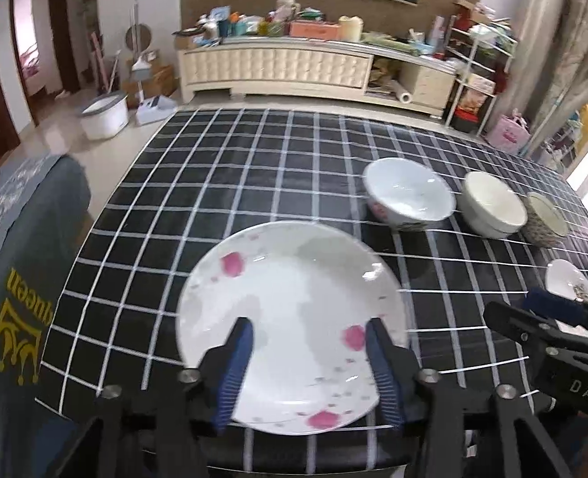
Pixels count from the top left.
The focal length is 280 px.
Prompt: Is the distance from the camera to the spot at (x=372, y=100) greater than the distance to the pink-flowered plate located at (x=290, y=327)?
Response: yes

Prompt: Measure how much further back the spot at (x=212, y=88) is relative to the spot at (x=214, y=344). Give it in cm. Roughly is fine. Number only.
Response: 122

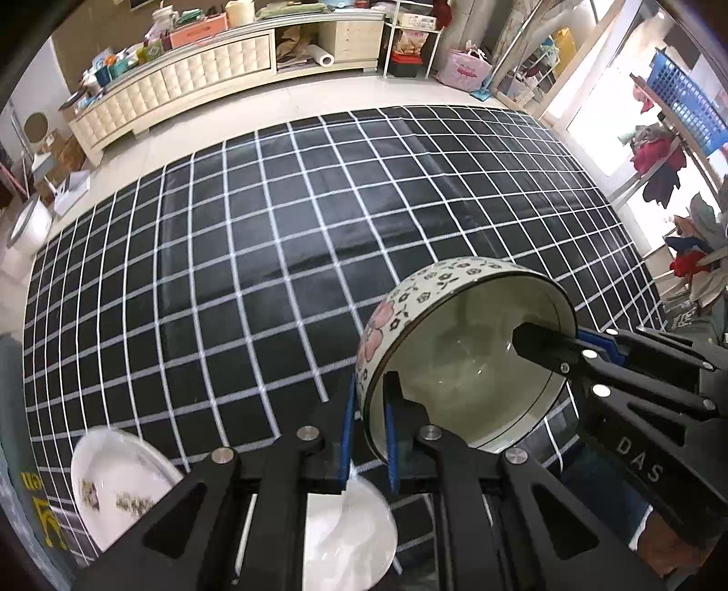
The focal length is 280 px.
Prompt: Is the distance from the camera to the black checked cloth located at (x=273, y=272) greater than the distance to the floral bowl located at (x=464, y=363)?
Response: yes

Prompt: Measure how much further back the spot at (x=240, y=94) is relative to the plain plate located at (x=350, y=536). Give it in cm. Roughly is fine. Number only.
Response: 85

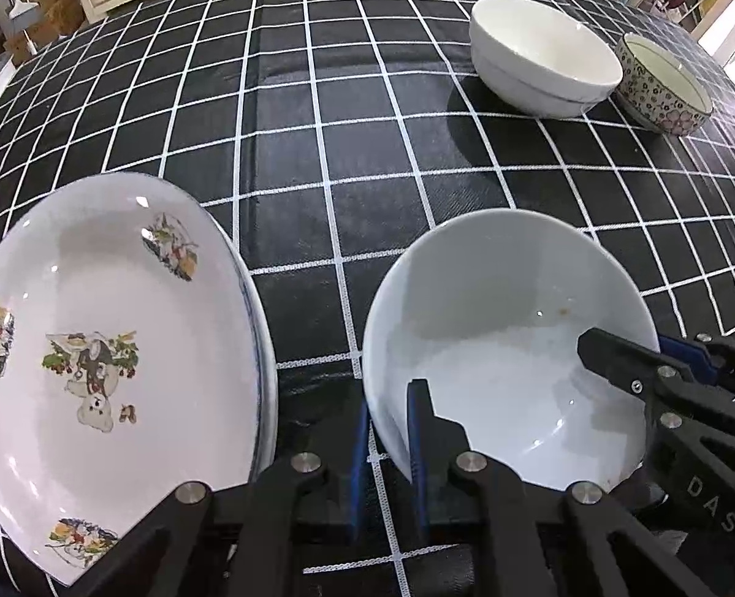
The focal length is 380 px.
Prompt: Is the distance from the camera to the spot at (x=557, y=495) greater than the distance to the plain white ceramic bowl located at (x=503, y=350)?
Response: no

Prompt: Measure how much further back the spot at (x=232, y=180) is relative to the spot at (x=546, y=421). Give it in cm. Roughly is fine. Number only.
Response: 5

